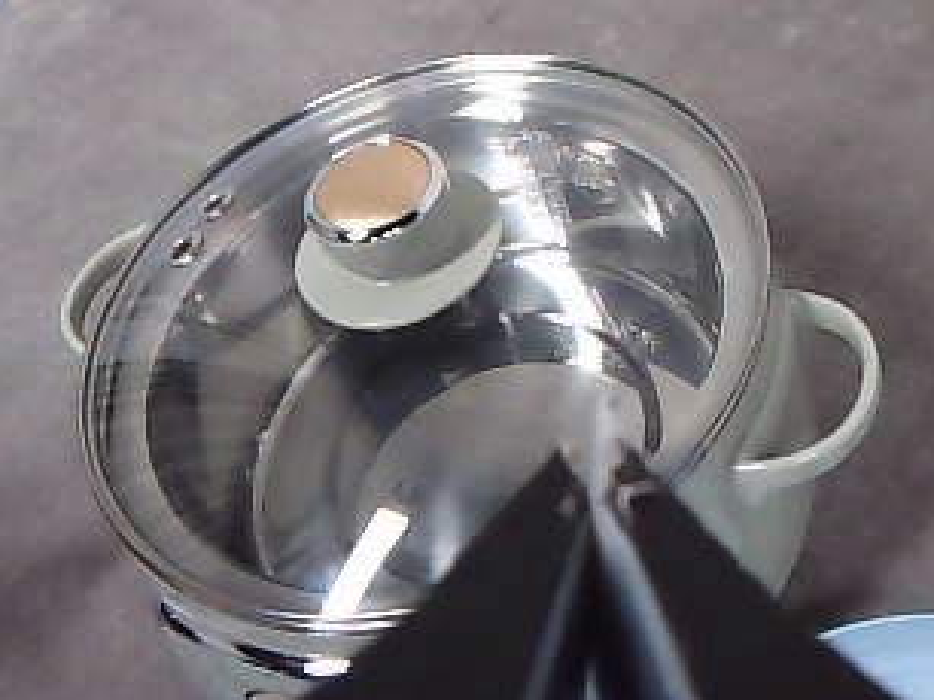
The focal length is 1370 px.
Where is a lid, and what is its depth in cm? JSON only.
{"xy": [473, 266], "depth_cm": 42.7}
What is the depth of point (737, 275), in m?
0.45
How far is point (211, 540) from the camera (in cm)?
45.2
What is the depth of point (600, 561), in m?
0.11
